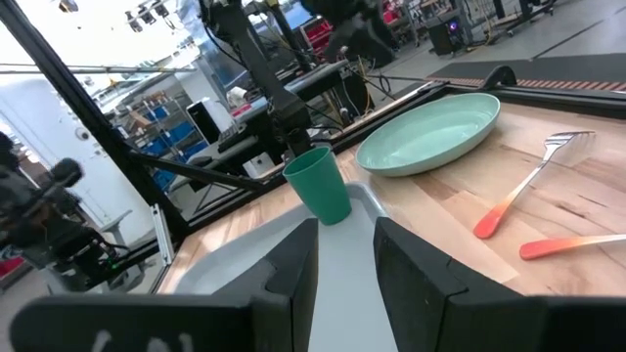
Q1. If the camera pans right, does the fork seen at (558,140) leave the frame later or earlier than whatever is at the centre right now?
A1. later

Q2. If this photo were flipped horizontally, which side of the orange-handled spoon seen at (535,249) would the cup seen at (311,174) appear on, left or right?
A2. right

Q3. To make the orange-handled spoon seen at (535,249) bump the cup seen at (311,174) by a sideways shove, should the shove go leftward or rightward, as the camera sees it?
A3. leftward

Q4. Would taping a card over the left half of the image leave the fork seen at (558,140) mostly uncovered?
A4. yes

